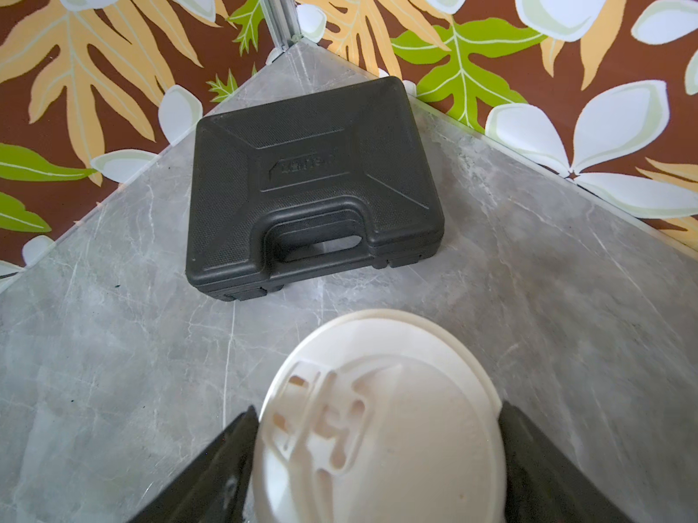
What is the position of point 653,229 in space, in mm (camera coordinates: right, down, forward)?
(320, -31, 283)

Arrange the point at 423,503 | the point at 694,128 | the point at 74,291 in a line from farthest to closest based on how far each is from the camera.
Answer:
1. the point at 74,291
2. the point at 694,128
3. the point at 423,503

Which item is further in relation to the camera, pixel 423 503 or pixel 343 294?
pixel 343 294

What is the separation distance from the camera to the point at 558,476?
0.065 m

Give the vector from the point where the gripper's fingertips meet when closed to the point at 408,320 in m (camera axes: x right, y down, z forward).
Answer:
(0.014, -0.030, 0.012)

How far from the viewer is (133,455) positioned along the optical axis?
0.279 m

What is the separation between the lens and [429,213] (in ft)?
0.813

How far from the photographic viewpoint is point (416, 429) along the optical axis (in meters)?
0.092

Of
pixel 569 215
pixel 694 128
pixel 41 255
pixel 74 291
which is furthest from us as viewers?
pixel 41 255

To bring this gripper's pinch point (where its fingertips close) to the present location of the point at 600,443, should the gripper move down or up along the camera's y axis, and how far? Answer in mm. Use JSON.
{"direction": "down", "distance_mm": 87}

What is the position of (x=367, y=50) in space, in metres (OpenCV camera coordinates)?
(0.029, -0.281, 0.417)

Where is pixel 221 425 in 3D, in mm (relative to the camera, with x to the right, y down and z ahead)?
(-113, 138, 276)

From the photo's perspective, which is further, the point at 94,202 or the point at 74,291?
the point at 94,202

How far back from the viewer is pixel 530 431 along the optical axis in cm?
8.0

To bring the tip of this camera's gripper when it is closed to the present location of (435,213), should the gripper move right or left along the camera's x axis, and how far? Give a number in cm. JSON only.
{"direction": "right", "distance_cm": 6.7}

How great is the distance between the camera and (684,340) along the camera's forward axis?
236mm

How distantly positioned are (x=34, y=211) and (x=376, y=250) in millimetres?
447

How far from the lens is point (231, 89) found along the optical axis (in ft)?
1.635

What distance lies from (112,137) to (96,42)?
0.103 metres

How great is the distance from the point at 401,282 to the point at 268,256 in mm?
130

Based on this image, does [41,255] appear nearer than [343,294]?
No

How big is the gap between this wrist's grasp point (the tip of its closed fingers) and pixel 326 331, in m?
0.033

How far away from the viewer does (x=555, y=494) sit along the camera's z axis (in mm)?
66

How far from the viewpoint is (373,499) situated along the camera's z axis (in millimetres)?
88

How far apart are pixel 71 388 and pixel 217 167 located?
24.8cm

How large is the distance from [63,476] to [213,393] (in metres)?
0.141

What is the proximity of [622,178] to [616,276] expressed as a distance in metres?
0.101
